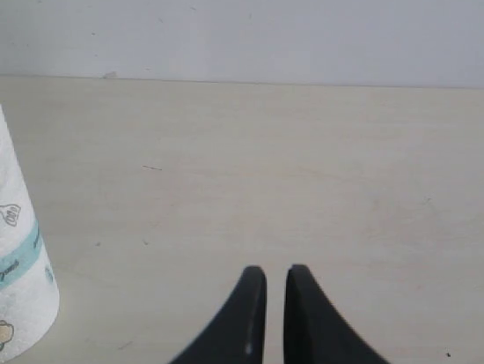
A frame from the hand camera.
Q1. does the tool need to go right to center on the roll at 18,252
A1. No.

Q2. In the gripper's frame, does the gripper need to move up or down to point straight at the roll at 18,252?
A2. Down.

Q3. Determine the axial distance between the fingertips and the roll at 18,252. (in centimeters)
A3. About 13.0 centimeters.

